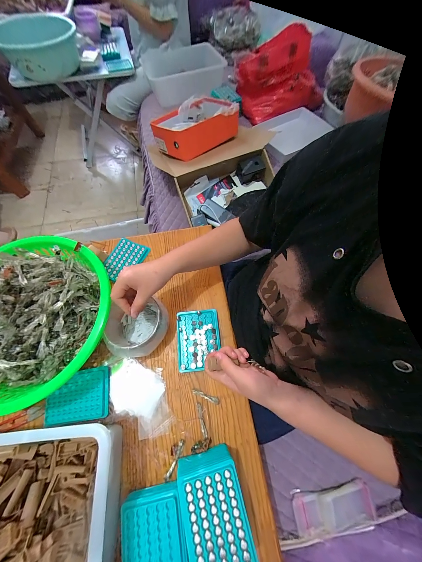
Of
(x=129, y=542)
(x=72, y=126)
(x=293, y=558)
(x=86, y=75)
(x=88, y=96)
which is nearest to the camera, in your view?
(x=129, y=542)

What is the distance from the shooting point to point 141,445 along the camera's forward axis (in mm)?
370

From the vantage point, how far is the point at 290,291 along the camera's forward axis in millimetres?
278

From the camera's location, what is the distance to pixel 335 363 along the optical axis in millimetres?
228

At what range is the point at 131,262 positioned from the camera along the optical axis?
1.698 ft

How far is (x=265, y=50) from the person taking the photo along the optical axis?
82.1 centimetres

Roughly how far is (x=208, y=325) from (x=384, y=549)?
20.20 inches

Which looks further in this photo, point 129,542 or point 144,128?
point 144,128

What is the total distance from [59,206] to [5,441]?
1381 mm

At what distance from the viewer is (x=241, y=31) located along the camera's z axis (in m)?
1.238

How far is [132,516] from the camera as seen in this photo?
0.308 m

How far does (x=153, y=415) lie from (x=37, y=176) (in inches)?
70.14

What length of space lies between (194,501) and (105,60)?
1.748 meters

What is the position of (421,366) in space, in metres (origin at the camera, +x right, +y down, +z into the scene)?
(0.192, 0.078, 0.175)

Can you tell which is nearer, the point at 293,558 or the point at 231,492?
the point at 231,492

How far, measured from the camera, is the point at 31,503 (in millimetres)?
293

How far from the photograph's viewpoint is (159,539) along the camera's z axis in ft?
0.980

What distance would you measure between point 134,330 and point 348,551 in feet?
1.925

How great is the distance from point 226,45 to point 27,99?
1.436 m

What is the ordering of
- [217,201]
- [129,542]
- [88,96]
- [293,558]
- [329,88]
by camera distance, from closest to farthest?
[129,542] → [293,558] → [217,201] → [329,88] → [88,96]

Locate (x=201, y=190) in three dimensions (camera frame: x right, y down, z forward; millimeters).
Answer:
(-35, -336, 712)

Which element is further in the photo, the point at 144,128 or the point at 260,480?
the point at 144,128

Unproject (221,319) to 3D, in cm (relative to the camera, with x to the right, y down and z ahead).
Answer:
(2.4, 9.3, 46.5)
